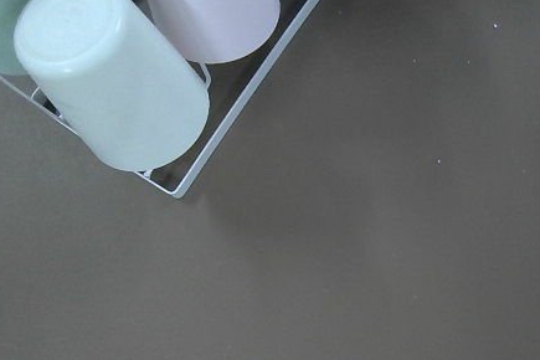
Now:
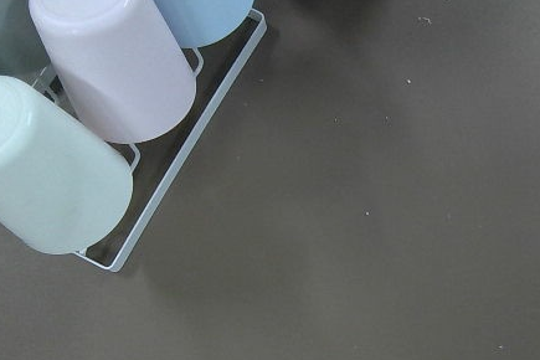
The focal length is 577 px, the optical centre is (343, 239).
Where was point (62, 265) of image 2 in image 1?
[126, 185]
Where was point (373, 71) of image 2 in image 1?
[458, 11]
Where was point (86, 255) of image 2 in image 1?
[150, 177]
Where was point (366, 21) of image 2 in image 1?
out of view
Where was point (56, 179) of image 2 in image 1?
[139, 91]
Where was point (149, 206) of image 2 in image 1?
[216, 134]
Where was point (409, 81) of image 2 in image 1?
[495, 25]
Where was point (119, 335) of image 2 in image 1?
[178, 262]
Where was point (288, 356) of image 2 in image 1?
[346, 299]
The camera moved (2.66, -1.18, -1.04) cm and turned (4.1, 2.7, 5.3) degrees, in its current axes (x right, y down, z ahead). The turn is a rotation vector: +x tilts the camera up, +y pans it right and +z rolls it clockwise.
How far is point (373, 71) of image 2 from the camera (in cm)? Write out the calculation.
In image 1: (458, 11)
Lens distortion: small
Without the rotation = (458, 11) rotated by (-4.1, -2.7, -5.3) degrees = (409, 51)
Disparity in x = 409 - 373 = 36 px
Pixels from centre = 409 - 343 = 66 px
Depth = (focal length · move right - pixels from centre · move ahead) / disparity = (577 · 2.66 - 66 · (-1.04)) / 36 = (1534.82 - (-68.64)) / 36 = 1603.46 / 36 = 44.5 cm
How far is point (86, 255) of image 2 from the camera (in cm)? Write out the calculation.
In image 1: (150, 177)
Lens distortion: small
Without the rotation = (150, 177) rotated by (-4.1, -2.7, -5.3) degrees = (117, 237)
Disparity in x = 117 - 86 = 31 px
Pixels from centre = 117 - 343 = -226 px
Depth = (focal length · move right - pixels from centre · move ahead) / disparity = (577 · 2.66 - (-226) · (-1.04)) / 31 = (1534.82 - 235.04) / 31 = 1299.78 / 31 = 41.9 cm
